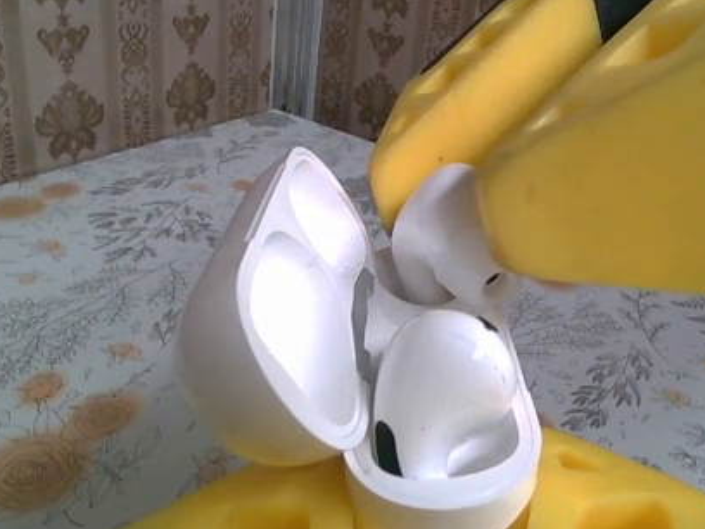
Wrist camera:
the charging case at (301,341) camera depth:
7.1 centimetres.
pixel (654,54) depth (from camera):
8.0 centimetres.
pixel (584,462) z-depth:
7.6 centimetres.
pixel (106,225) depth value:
51.6 centimetres.
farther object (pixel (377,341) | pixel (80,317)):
Pixel (80,317).
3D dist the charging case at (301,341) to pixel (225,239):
1.5 centimetres.
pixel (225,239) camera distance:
7.8 centimetres.
